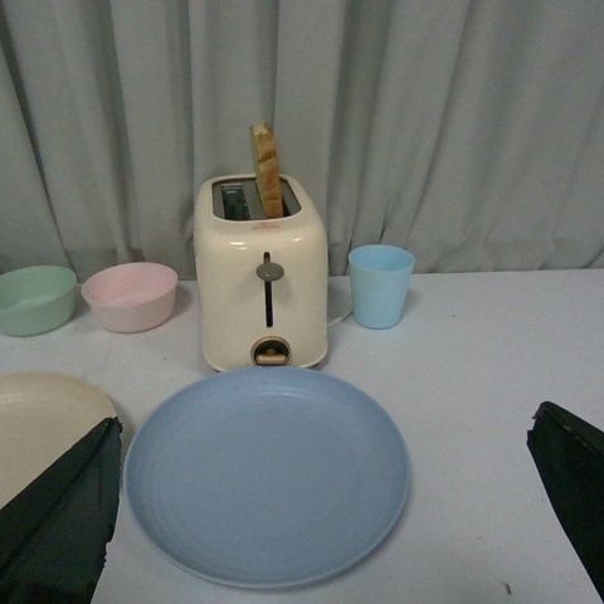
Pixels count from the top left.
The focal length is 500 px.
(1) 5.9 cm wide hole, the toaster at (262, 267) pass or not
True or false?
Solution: False.
